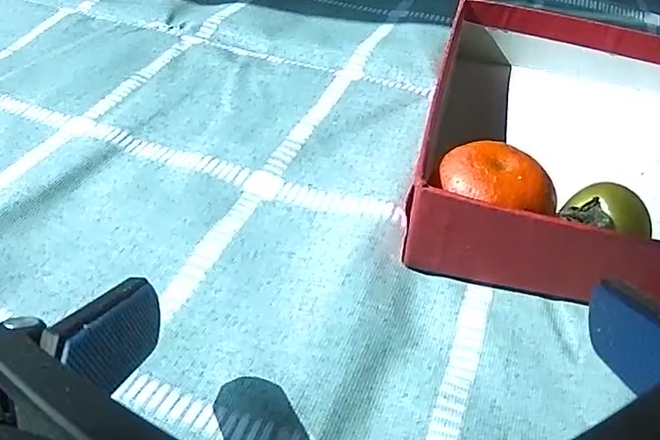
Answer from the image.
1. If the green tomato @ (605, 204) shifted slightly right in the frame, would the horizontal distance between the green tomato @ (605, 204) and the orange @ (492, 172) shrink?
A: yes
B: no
B
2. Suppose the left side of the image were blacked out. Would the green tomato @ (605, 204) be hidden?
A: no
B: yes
A
